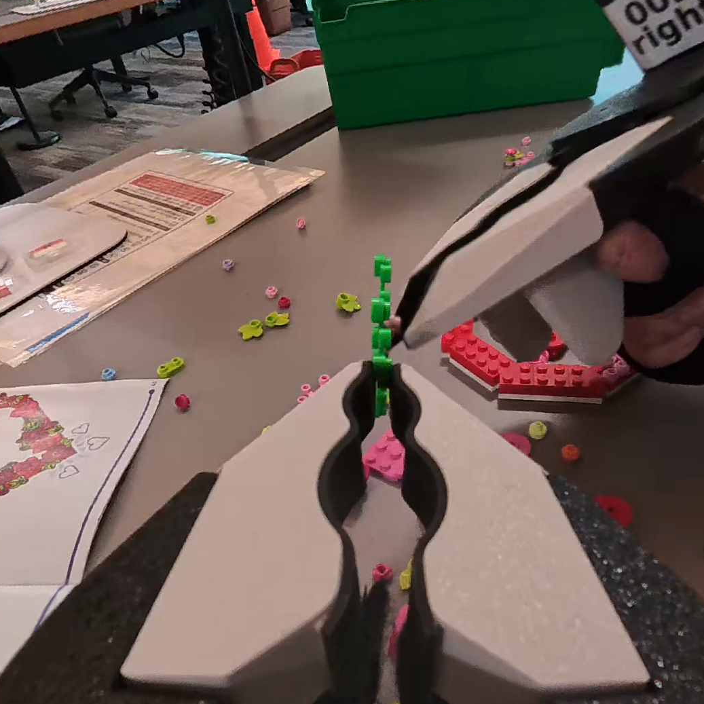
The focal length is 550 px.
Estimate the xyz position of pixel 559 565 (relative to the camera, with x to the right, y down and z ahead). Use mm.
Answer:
(30, 31, 73)

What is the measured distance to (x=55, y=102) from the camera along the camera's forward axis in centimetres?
405.6

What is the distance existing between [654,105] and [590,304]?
6.6 centimetres

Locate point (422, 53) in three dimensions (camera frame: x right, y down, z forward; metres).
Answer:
(0.070, -0.269, 0.552)

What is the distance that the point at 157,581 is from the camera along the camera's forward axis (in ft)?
0.24

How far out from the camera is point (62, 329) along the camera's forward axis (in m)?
0.36

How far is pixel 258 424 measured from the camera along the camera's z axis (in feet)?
0.89

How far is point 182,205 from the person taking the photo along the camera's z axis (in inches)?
19.38

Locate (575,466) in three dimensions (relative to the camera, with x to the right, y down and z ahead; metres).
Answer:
(0.097, 0.051, 0.224)

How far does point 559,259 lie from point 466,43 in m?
0.47

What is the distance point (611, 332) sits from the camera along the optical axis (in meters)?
0.18

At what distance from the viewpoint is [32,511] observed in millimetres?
240

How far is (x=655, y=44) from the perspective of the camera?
8.65 inches

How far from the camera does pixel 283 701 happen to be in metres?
0.06
